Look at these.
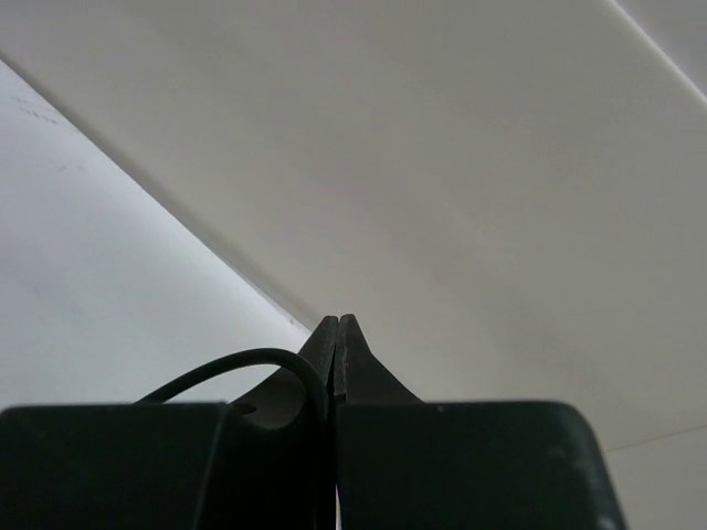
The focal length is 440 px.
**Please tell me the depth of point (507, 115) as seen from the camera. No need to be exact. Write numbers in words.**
forty-two centimetres

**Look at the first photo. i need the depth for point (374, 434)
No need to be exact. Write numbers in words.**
three centimetres

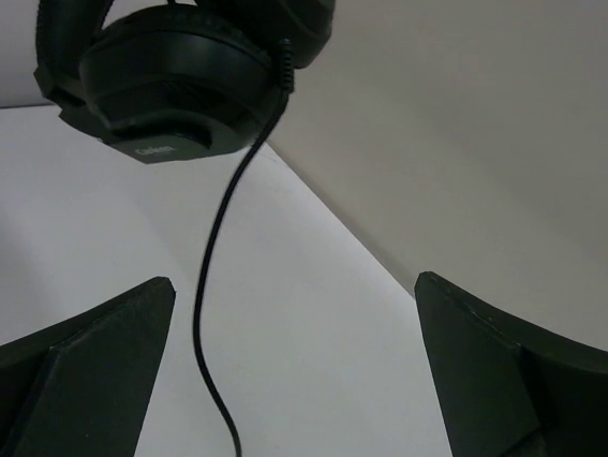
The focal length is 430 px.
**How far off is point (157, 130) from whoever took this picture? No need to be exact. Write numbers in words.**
eighteen centimetres

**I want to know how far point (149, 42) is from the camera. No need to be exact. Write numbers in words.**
fifteen centimetres

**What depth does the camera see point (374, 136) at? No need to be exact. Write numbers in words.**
sixty-seven centimetres

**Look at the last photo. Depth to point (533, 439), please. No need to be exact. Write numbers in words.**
seven centimetres

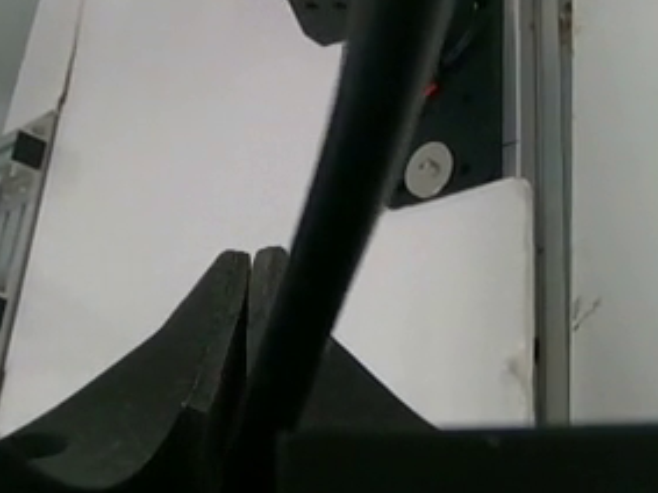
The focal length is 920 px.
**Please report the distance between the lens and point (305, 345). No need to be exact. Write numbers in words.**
eight centimetres

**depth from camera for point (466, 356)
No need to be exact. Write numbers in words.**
forty-two centimetres

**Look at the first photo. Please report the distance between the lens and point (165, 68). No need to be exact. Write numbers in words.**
fifty-four centimetres

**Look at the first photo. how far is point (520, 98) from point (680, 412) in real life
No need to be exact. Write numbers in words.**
forty-three centimetres

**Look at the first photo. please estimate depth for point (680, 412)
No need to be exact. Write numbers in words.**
fifty-three centimetres

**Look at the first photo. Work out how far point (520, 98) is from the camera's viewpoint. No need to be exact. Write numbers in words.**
forty-one centimetres

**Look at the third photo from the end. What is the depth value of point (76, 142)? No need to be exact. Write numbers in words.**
sixty-two centimetres

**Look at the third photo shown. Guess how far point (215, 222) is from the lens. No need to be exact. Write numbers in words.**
fifty-nine centimetres

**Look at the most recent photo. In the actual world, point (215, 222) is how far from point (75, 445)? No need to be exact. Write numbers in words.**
fifty-two centimetres

